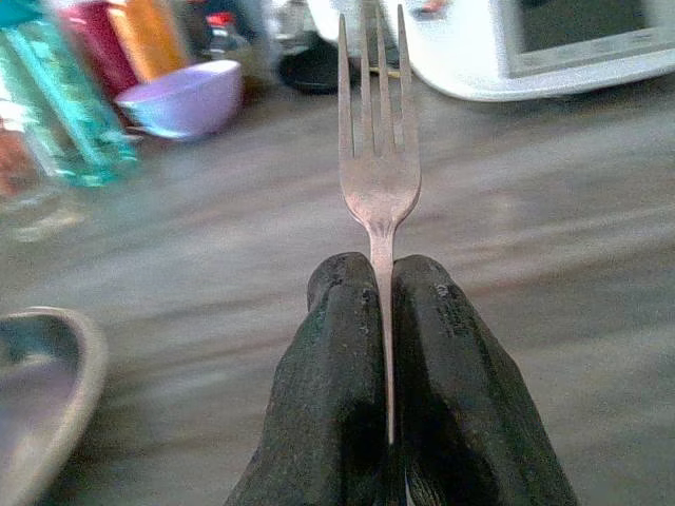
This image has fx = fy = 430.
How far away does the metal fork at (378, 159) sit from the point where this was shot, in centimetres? The metal fork at (378, 159) sits about 11.9 cm away.
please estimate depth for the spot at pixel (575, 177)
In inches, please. It's roughly 9.7 in from the lens.
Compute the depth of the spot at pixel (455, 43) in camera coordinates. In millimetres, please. 329 mm or so.
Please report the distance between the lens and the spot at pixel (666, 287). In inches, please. 6.7 in, roughly.
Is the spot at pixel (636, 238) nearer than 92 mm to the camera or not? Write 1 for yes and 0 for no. 0
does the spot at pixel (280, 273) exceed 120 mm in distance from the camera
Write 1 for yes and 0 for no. 1
